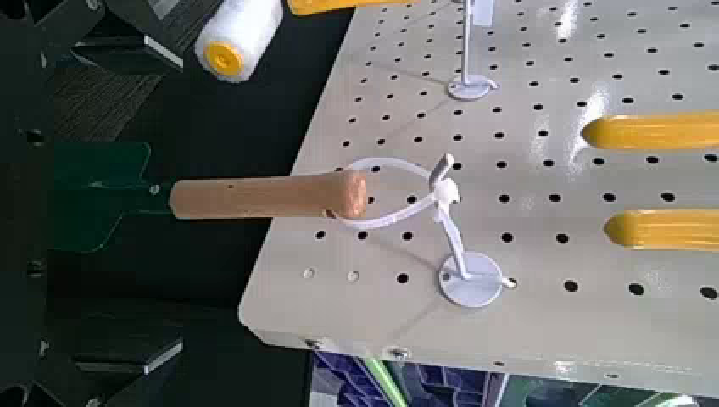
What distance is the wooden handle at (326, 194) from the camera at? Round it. 14 centimetres.
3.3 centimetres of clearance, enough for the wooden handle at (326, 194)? Yes.
